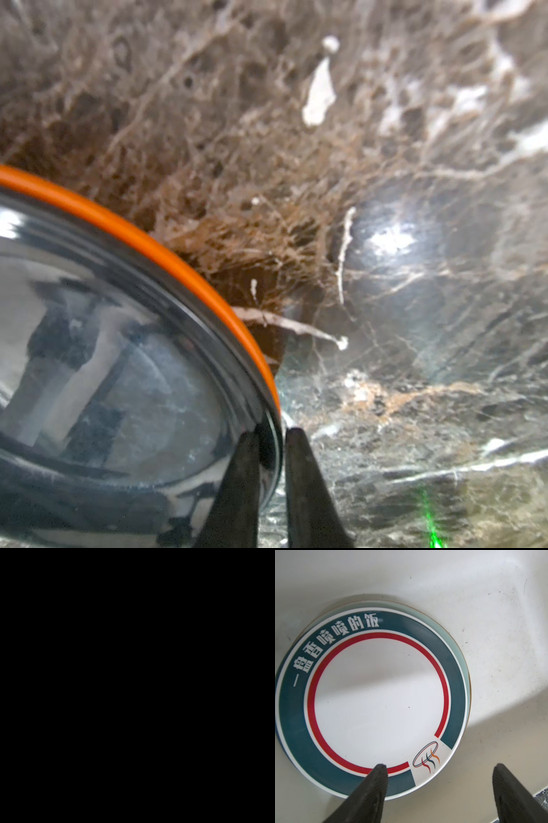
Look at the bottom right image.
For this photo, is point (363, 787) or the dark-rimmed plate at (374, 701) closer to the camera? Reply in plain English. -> Point (363, 787) is nearer.
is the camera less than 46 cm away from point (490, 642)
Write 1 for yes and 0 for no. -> 1
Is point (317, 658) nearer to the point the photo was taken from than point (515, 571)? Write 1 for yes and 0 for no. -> 1
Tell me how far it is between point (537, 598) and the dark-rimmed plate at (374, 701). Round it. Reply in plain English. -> I get 26 cm.
